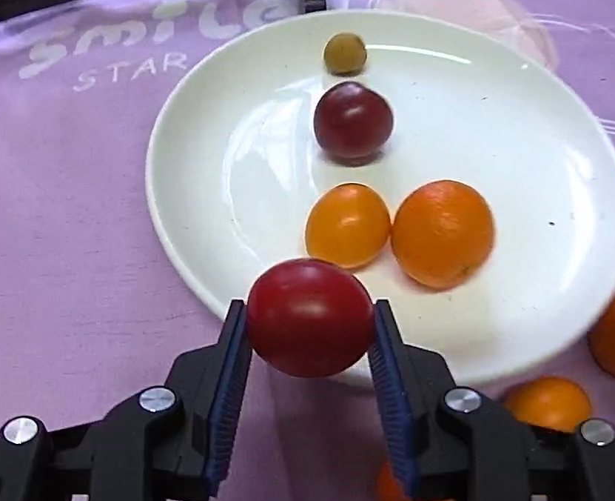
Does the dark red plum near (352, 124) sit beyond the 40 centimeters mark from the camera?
no
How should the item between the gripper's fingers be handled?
Hold it gently, since squeezing too hard could bruise or burst it.
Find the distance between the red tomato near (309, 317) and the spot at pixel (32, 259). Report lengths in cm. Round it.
about 18 centimeters
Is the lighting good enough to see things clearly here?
Yes, the scene is brightly lit, with some shiny reflections, though the image is a little soft.
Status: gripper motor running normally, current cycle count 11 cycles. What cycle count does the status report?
The status reports a count of 11 cycles.
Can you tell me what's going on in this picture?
A black two-fingered gripper holds a shiny red fruit at the edge of a white plate with several other small round fruits on it, all on a purple cloth.
